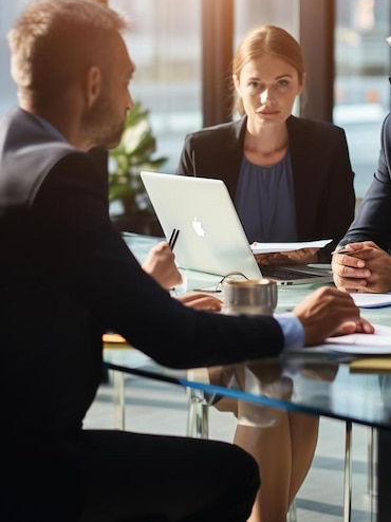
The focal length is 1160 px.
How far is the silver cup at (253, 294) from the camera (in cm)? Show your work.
Edges: (222, 295), (277, 297)
Actual size ≈ 10.2 cm
Apparent size = √((277 - 222)² + (297 - 295)²) = 55 px
Depth = focal length · actual size / apparent size = 1160 · 10.2 / 55 = 215.1 cm
